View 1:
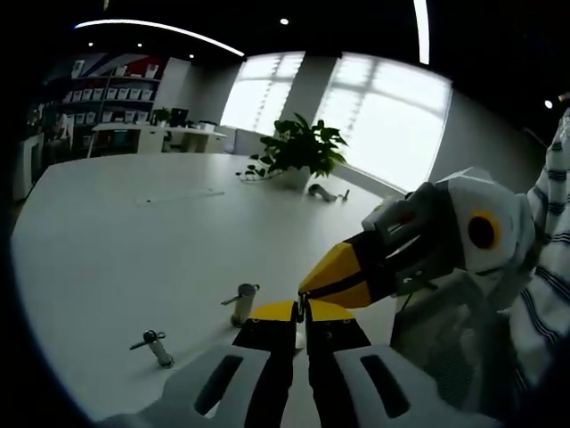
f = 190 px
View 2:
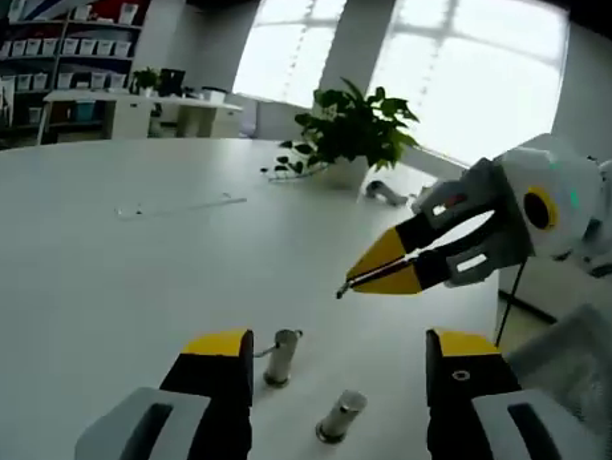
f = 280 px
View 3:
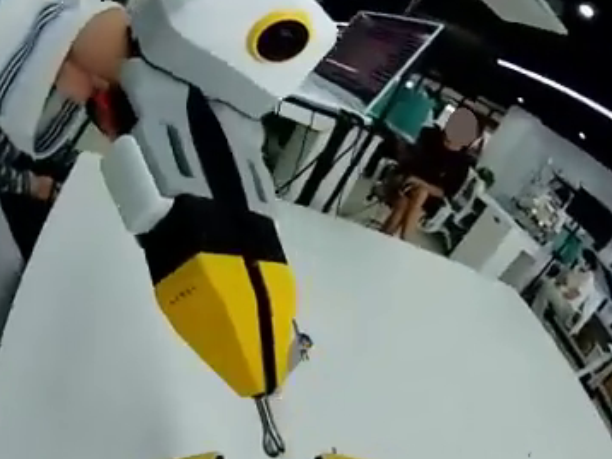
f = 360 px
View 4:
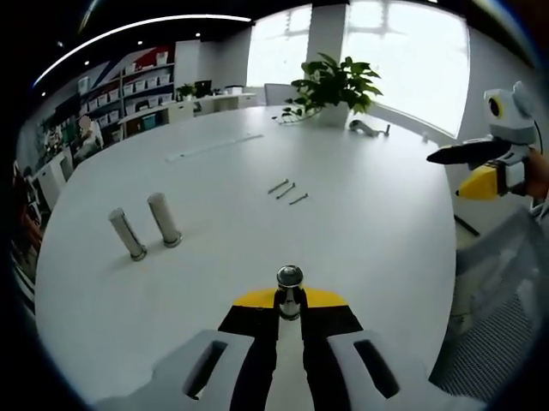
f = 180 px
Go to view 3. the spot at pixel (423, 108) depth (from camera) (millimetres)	1778
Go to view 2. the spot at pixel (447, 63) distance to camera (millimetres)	1980
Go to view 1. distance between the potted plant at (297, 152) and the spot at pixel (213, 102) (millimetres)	4442
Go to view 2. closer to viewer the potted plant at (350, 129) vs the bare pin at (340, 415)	bare pin
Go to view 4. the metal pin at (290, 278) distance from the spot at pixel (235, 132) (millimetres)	575
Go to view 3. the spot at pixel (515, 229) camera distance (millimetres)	3199
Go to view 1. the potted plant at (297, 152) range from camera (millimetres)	844
